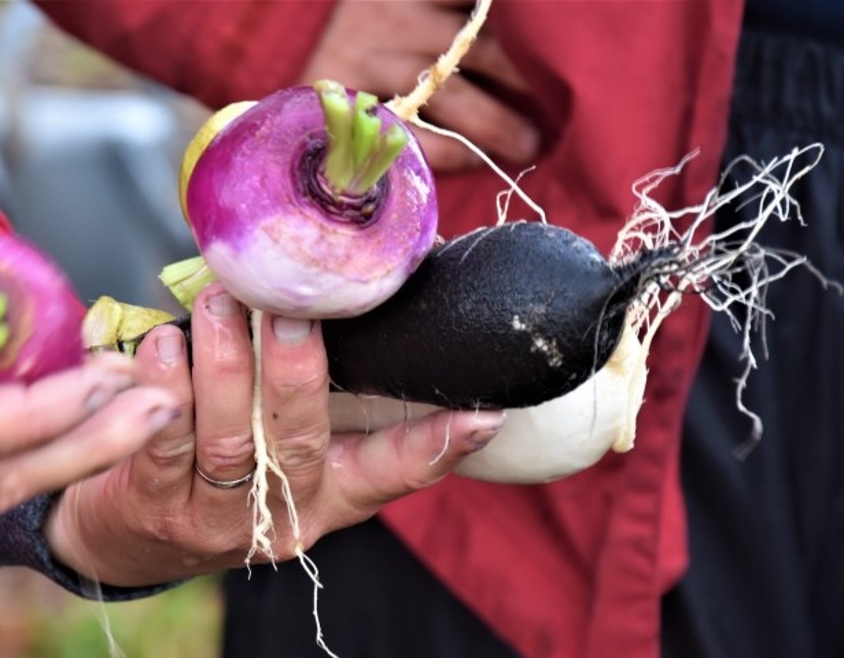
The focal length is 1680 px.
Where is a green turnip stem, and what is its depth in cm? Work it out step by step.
Position in the image: (356, 140)
Edge pixels: (339, 84), (367, 191)
Span in the image = sqrt((367 - 339)**2 + (191 - 84)**2) = 111 px
Real span ~ 3.4 cm
Depth = focal length * real span / span in the image = 1680 * 3.4 / 111 = 51.5 cm
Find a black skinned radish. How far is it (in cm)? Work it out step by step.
Position in the image: (490, 322)
Edge pixels: (331, 366), (652, 265)
Span in the image = sqrt((652 - 331)**2 + (366 - 265)**2) = 337 px
Real span ~ 11.1 cm
Depth = focal length * real span / span in the image = 1680 * 11.1 / 337 = 55.3 cm
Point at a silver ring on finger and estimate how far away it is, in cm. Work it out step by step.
Position in the image: (225, 481)
Edge pixels: (196, 473), (251, 480)
Span in the image = sqrt((251 - 196)**2 + (480 - 473)**2) = 55 px
Real span ~ 2.0 cm
Depth = focal length * real span / span in the image = 1680 * 2.0 / 55 = 61.1 cm
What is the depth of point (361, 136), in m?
0.510
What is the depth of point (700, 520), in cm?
69.0
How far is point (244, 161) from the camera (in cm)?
53.6
